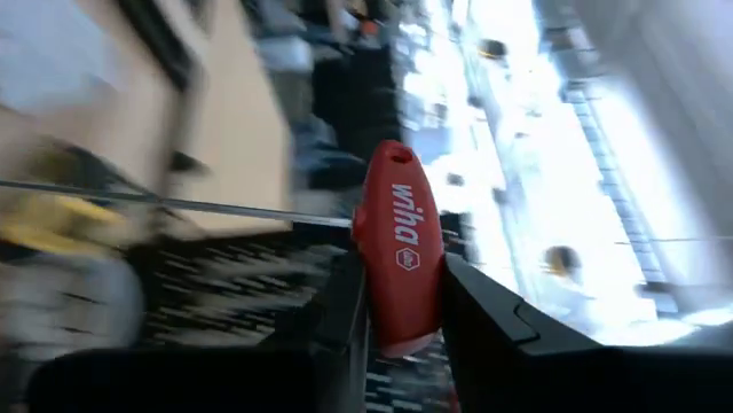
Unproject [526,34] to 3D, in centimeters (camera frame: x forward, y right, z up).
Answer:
(370.7, 155.7, 175.4)

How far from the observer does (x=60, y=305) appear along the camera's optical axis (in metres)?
0.320

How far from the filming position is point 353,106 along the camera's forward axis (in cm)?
359.4

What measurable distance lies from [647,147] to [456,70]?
84.90 inches

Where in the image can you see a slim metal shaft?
(173, 204)

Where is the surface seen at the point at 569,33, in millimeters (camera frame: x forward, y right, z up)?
(3414, 1840, 1629)

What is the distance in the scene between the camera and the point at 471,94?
13.312 ft

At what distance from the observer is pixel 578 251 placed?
125.71 inches

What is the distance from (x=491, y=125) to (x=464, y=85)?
1.841 feet

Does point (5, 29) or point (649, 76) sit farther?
point (649, 76)

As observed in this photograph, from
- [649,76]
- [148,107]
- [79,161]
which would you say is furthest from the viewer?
[649,76]

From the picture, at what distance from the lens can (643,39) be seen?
2652 millimetres

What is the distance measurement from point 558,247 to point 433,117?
1806 millimetres

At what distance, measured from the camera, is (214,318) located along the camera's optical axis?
37.7 centimetres

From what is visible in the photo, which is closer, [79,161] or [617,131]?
[79,161]

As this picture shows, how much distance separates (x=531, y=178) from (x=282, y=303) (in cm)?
362.3

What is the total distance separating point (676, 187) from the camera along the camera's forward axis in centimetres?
251.1

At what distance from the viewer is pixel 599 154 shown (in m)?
3.123
